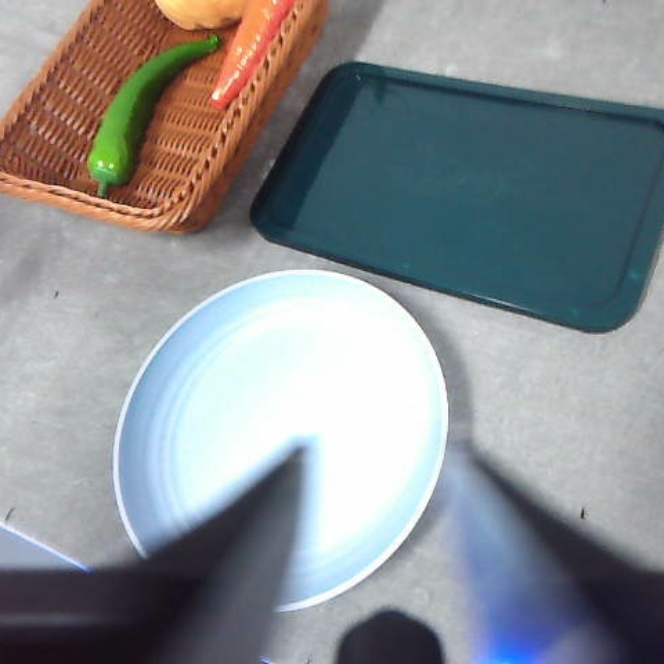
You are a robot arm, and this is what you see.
For the TCP to aim directly at the dark green tray at pixel [480, 187], the required in-plane correction is 6.6 centimetres to the right and 1.1 centimetres up.
The blue plate at pixel [260, 375] is located 28.3 centimetres from the end effector's fingertips.
The along-axis distance from the fingertips to the dark green tray at pixel [480, 187] works out to 31.5 centimetres.
